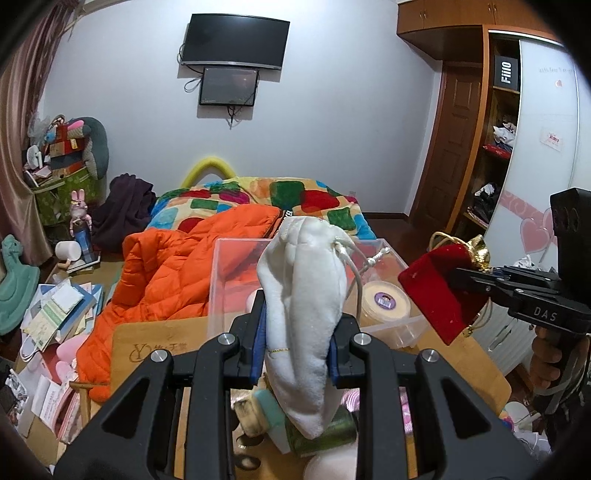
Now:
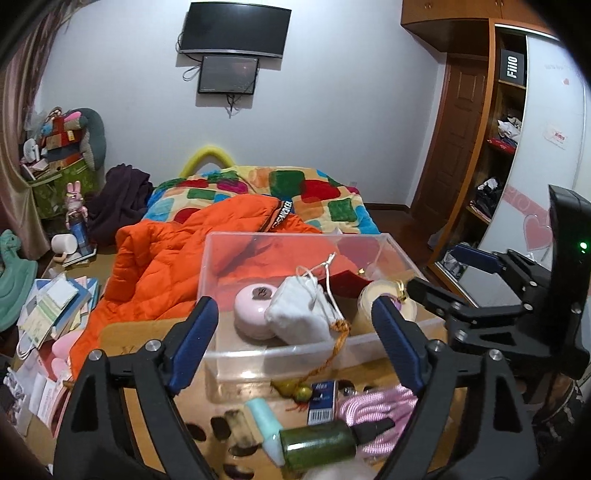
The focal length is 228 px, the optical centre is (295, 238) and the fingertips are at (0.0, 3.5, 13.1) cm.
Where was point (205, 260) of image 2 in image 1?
[215, 264]
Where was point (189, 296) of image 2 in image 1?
[198, 298]
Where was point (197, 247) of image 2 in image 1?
[205, 253]
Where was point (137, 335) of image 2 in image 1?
[151, 334]
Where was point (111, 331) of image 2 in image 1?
[124, 331]
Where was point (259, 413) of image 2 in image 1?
[265, 402]
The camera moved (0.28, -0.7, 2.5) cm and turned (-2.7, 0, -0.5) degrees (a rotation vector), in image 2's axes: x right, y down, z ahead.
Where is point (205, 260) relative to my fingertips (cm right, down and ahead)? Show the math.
Match in image 1: (215, 264)
Lens distortion: too large to triangulate
Estimated depth ≈ 22.3 cm
Right of the camera ≈ -9.4 cm
Down from the camera ≈ 2.3 cm
Offset = (right, down, depth) - fingertips = (-9.4, 2.3, 22.3) - (0.0, 3.5, 13.1) = (-9.4, -1.2, 9.2) cm
Between the fingers? no
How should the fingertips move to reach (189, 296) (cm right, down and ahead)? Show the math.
Match in image 1: (198, 298)
Lens distortion: too large to triangulate
Estimated depth ≈ 28.1 cm
Right of the camera ≈ -14.6 cm
Down from the camera ≈ 8.0 cm
Offset = (right, down, depth) - fingertips = (-14.6, 8.0, 28.1) - (0.0, 3.5, 13.1) = (-14.6, 4.5, 15.0) cm
Between the fingers? no
